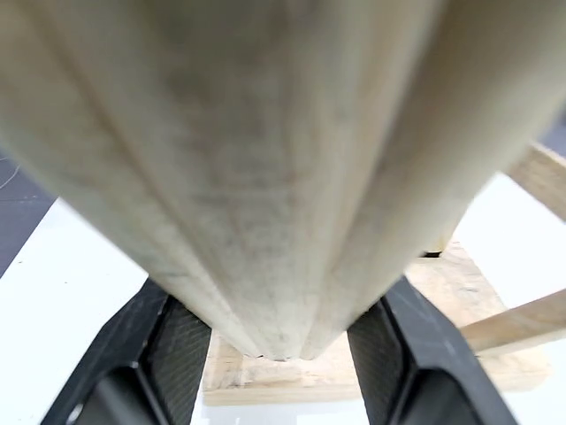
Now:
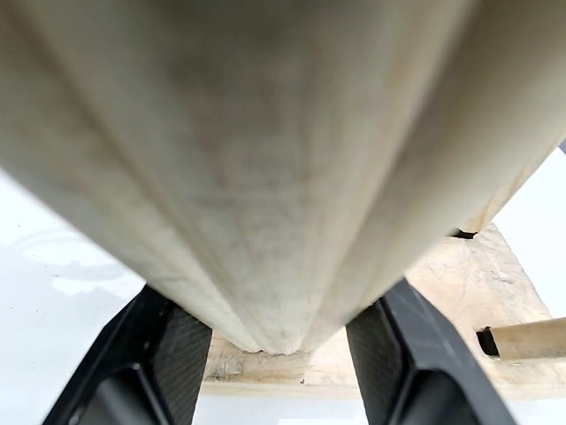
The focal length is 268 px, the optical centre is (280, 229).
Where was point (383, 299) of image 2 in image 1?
on the gripper
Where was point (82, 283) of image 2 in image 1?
hidden
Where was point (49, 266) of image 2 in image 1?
hidden
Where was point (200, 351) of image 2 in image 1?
on the gripper
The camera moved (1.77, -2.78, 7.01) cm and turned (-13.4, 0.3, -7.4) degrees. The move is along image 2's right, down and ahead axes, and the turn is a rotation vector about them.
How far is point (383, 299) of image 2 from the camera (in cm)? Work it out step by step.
Match in image 1: it moves with the camera, so can't triangulate
Estimated depth ≈ 6.3 cm
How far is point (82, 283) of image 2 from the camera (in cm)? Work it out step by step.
Match in image 1: hidden, so can't triangulate
Estimated depth ≈ 16.1 cm
